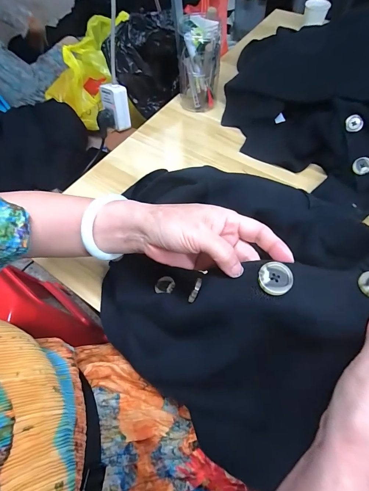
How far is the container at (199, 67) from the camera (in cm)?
57.1
